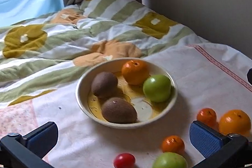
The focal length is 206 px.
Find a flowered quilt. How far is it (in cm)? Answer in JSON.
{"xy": [17, 50], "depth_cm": 89.1}
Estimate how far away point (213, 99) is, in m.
0.40
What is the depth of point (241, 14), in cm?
85.9
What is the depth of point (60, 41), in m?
0.89
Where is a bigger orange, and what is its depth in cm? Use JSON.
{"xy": [234, 122], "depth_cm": 29.8}
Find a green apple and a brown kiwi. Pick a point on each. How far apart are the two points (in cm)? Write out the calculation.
Green apple: at (156, 88), depth ≈ 37.4 cm
Brown kiwi: at (103, 84), depth ≈ 39.7 cm
Offset across the image ≈ 9.9 cm
Depth offset = 39.7 - 37.4 = 2.3 cm
Distance = √(offset across the image² + depth offset²) = √(9.9² + 2.3²) = 10.2 cm
